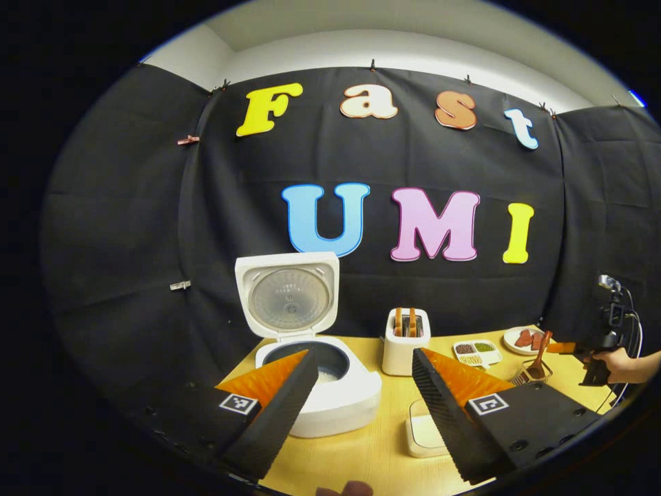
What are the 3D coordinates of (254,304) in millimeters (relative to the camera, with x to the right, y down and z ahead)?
(-180, 147, 479)

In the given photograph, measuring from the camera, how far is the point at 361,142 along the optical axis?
74.3 cm

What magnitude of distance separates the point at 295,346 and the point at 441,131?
3.274ft

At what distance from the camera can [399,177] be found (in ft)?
2.428

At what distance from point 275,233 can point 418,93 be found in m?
0.915

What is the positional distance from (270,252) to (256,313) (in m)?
0.380

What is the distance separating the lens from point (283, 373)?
0.110 meters

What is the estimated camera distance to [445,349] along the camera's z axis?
61.6cm

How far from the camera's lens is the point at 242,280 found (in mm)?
453

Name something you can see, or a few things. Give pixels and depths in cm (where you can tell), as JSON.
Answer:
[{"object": "spoon", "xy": [538, 355]}, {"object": "flat white container", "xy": [423, 433]}, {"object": "white rice cooker", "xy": [326, 393], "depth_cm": 30.2}]

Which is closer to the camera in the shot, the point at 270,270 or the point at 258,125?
the point at 270,270

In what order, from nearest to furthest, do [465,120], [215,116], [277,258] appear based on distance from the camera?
[277,258] < [465,120] < [215,116]

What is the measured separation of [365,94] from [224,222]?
844 millimetres

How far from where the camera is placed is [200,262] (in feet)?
2.867

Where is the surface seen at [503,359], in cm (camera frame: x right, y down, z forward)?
(55.4, 42.2, 47.0)

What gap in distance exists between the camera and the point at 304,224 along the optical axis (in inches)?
31.54

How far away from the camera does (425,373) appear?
0.102 m

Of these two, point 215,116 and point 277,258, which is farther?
point 215,116
